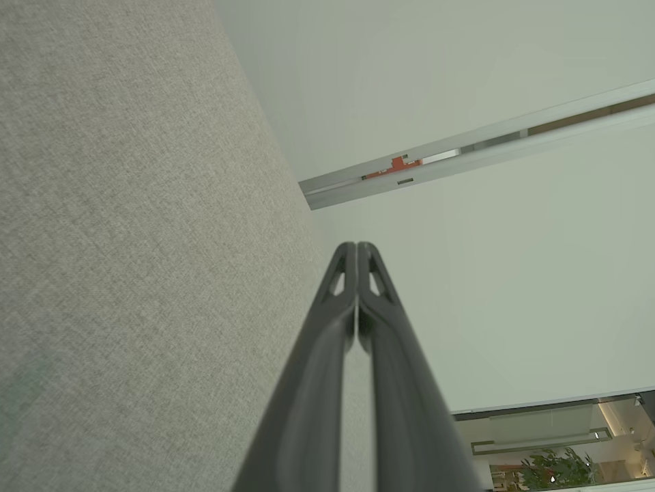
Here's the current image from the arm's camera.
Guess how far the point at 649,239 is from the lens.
72.3 centimetres
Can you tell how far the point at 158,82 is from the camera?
22.9 centimetres
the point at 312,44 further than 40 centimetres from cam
yes
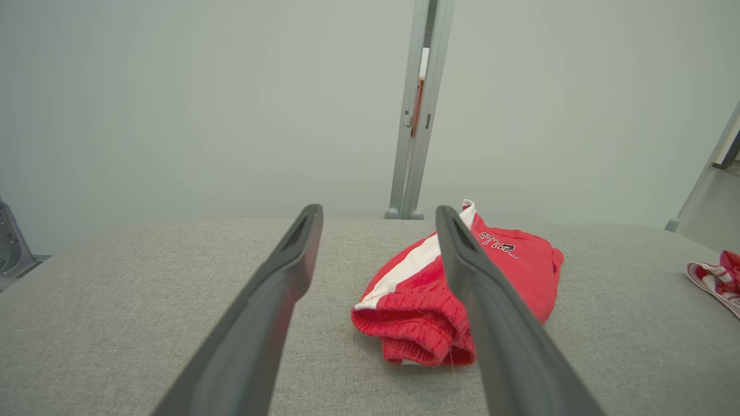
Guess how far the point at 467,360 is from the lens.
22.5 centimetres
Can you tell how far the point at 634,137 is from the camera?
77.5 centimetres
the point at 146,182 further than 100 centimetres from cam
no
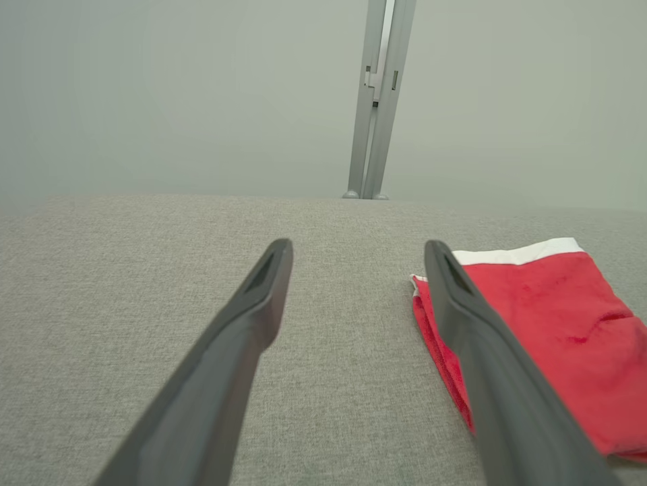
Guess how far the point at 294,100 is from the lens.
63.6 centimetres
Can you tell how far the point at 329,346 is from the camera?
22.8 centimetres
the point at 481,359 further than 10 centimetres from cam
no
